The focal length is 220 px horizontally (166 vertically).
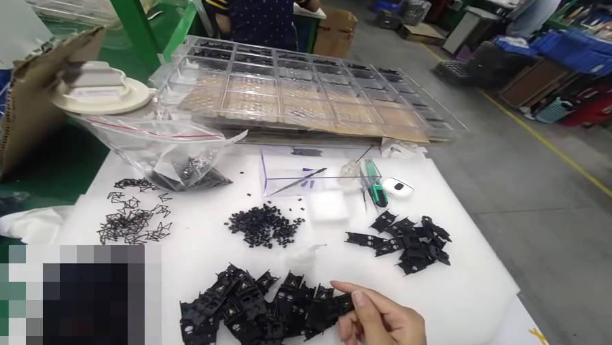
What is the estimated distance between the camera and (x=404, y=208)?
346 millimetres

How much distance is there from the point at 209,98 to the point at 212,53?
0.234 metres

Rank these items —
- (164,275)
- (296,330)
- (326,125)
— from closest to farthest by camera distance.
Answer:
(296,330) < (164,275) < (326,125)

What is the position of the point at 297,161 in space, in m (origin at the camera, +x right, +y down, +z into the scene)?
(-0.014, -0.024, 0.396)

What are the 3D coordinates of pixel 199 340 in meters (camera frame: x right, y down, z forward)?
(-0.099, 0.205, 0.171)

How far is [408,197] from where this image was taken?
359 mm

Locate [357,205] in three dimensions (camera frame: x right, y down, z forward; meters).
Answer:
(0.082, 0.070, 0.339)

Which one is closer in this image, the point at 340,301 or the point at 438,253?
the point at 340,301

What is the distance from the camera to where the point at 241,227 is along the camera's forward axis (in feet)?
0.892

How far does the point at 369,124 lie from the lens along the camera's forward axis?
1.362 ft

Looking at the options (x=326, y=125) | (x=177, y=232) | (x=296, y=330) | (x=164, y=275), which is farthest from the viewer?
(x=326, y=125)

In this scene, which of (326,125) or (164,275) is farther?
(326,125)

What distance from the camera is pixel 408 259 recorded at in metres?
0.272

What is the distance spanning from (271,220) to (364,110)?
338mm

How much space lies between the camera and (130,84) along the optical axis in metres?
0.269

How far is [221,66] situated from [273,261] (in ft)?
1.686

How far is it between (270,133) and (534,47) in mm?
3176

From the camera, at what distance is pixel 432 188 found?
395mm

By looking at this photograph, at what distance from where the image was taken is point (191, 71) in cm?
45.6

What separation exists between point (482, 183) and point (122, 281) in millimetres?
1970

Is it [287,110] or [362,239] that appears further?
[287,110]

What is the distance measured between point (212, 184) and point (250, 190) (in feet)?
0.177

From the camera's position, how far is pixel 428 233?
11.88 inches
